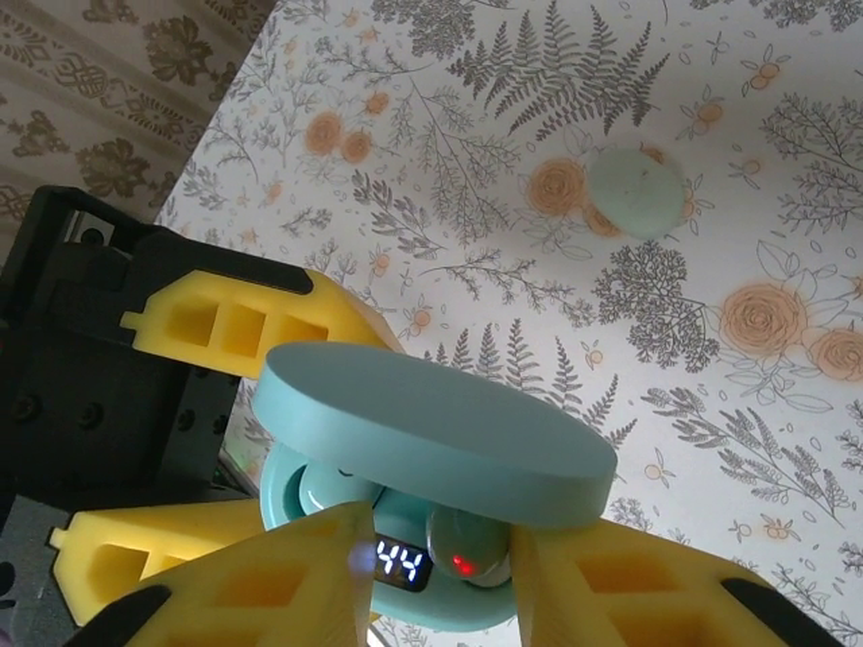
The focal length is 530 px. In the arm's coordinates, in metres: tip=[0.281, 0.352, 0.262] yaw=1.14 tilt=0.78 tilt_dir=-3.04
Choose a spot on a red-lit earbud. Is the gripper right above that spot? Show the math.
Red-lit earbud: pixel (468, 560)
Spot straight below the gripper: (442, 523)
Offset right in the image ≈ 0.005 m
Offset up in the image ≈ -0.006 m
Image right, in the arm's axes = (cos(yaw), sin(yaw)) = (cos(1.14), sin(1.14)) = (0.418, 0.909)
Image up, in the arm's axes = (-sin(yaw), cos(yaw)) = (-0.909, 0.418)
Move = offset right · image right + offset up · image up = 0.005 · (0.418, 0.909) + (-0.006) · (-0.909, 0.418) = (0.008, 0.002) m
New position = tip + move = (0.281, 0.352) + (0.008, 0.002) = (0.289, 0.354) m
Length of the move = √(0.008² + 0.002²) = 0.008 m
Lined up (within 0.02 m)? 0.008 < 0.02, so yes
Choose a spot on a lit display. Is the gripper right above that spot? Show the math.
Lit display: pixel (402, 564)
Spot straight below the gripper: (442, 523)
Offset right in the image ≈ -0.009 m
Offset up in the image ≈ -0.009 m
Image right, in the arm's axes = (cos(yaw), sin(yaw)) = (cos(1.14), sin(1.14)) = (0.418, 0.909)
Image up, in the arm's axes = (-sin(yaw), cos(yaw)) = (-0.909, 0.418)
Move = offset right · image right + offset up · image up = -0.009 · (0.418, 0.909) + (-0.009) · (-0.909, 0.418) = (0.004, -0.012) m
New position = tip + move = (0.281, 0.352) + (0.004, -0.012) = (0.285, 0.340) m
Length of the move = √(0.004² + (-0.012)²) = 0.013 m
Lined up (within 0.02 m)? 0.013 < 0.02, so yes
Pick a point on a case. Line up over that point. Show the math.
Case: pixel (405, 458)
Spot straight below the gripper: (442, 523)
Offset right in the image ≈ 0.009 m (as if seen from straight overhead; perspective puts the point's pixel left of the landing spot)
Offset up in the image ≈ 0.012 m
Image right, in the arm's axes = (cos(yaw), sin(yaw)) = (cos(1.14), sin(1.14)) = (0.418, 0.909)
Image up, in the arm's axes = (-sin(yaw), cos(yaw)) = (-0.909, 0.418)
Move = offset right · image right + offset up · image up = 0.009 · (0.418, 0.909) + 0.012 · (-0.909, 0.418) = (-0.007, 0.013) m
New position = tip + move = (0.281, 0.352) + (-0.007, 0.013) = (0.274, 0.365) m
Length of the move = √((-0.007)² + 0.013²) = 0.015 m
Lined up to begin with (within 0.02 m)? 0.015 < 0.02, so yes
